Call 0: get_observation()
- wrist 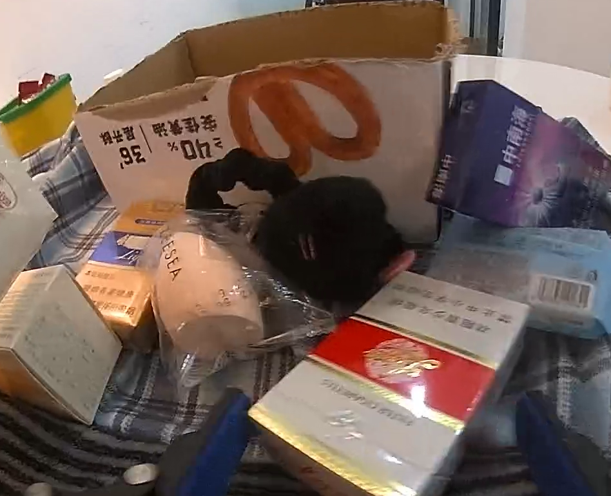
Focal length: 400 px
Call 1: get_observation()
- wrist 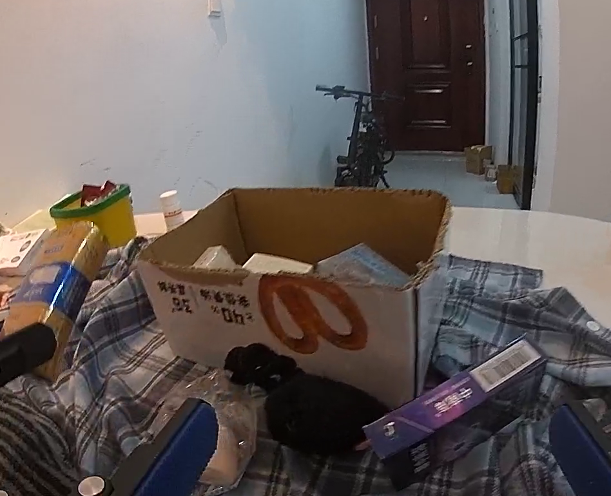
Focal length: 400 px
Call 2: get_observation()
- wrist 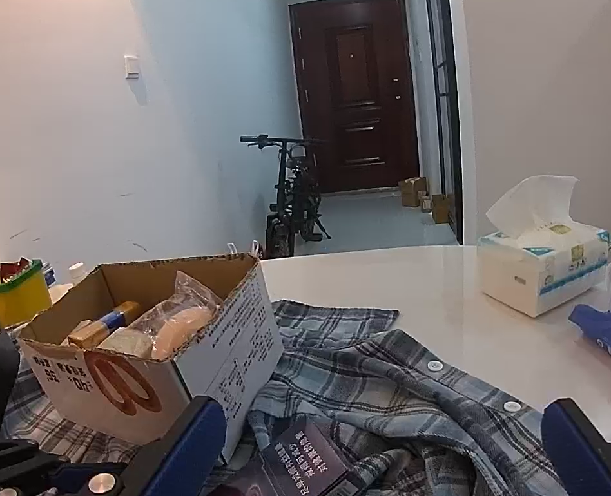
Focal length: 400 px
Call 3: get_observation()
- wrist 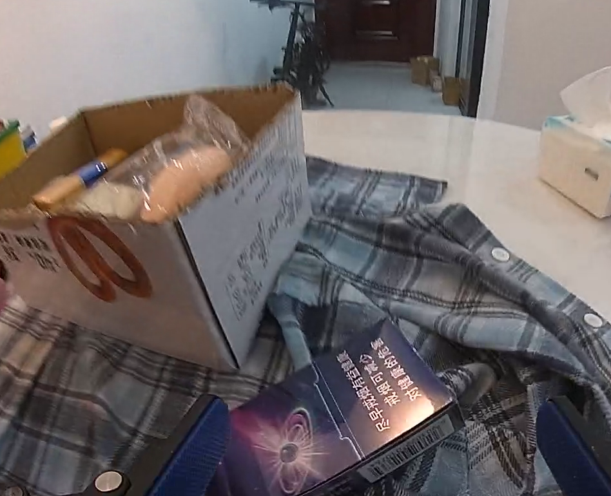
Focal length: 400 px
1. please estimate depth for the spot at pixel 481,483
It's 118 millimetres away.
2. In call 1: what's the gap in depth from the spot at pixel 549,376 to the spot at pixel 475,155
Just about 2951 millimetres.
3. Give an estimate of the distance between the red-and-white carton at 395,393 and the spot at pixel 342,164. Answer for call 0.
They're about 104 millimetres apart.
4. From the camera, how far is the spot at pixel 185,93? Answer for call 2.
The depth is 1758 millimetres.
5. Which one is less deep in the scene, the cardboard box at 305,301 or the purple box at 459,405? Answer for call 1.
It looks like the purple box is nearer.
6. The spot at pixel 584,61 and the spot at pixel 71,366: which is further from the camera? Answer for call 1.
Probably the spot at pixel 584,61.
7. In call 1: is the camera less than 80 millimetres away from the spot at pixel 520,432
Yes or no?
no
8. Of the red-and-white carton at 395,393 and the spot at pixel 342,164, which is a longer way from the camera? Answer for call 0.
The spot at pixel 342,164 is the farther one.
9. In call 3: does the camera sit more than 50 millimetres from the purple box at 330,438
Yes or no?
yes
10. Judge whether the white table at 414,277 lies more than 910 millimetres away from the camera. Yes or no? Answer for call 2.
no
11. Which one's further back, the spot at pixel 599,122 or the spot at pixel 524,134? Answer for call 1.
That would be the spot at pixel 524,134.
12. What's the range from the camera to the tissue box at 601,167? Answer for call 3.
I'd say 252 millimetres.
